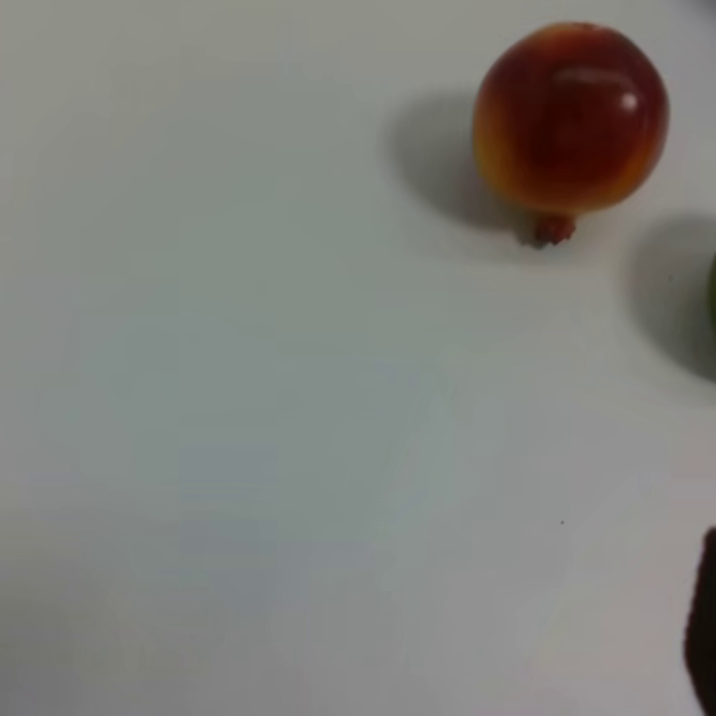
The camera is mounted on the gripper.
Compared with panning left, does panning the camera right carry more or less chance of the pomegranate blocking the middle of the view? Answer: more
Is a leftward sweep from the image centre the one that risks meeting the pomegranate? Answer: no
